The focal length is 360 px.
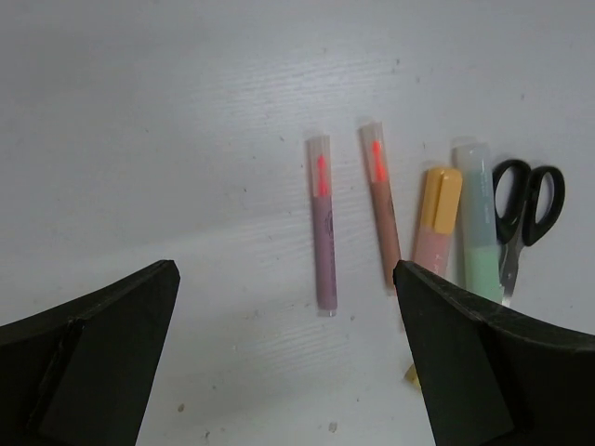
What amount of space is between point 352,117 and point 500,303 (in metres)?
0.174

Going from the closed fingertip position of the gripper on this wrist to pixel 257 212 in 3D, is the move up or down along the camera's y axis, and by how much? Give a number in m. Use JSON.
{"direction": "up", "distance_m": 0.026}

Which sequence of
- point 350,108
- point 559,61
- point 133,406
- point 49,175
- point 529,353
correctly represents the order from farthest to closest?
point 559,61 → point 350,108 → point 49,175 → point 133,406 → point 529,353

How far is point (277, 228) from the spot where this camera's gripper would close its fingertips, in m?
0.090

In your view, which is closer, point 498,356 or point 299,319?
point 498,356

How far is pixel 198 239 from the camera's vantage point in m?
0.228

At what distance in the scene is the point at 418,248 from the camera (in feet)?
0.837

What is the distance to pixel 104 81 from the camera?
0.676 ft

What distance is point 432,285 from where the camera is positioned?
111 mm

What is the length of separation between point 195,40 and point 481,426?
0.751 feet

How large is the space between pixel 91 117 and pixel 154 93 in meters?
0.038

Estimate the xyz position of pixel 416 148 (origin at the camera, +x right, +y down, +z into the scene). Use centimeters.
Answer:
(8.1, -5.5, 25.1)

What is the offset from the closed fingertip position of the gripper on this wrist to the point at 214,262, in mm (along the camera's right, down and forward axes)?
(-49, 6, 82)

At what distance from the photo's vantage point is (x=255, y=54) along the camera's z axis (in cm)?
22.2

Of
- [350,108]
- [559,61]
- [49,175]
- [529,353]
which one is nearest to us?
[529,353]

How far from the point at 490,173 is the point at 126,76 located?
0.245m

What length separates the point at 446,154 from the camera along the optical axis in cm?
25.6

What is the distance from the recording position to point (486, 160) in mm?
255

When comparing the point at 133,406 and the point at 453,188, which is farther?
the point at 453,188

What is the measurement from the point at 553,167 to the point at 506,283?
0.307ft

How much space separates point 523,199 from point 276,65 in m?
0.201

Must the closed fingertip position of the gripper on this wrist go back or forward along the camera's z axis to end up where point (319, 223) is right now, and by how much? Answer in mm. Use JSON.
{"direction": "forward", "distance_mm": 91}

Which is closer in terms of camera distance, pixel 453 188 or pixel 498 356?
pixel 498 356

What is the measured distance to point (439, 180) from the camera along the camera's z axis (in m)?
0.246

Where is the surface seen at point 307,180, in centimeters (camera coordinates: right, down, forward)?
(0.5, -3.1, 23.8)

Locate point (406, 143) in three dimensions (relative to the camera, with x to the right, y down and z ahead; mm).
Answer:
(73, -58, 249)

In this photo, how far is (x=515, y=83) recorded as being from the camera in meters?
0.261
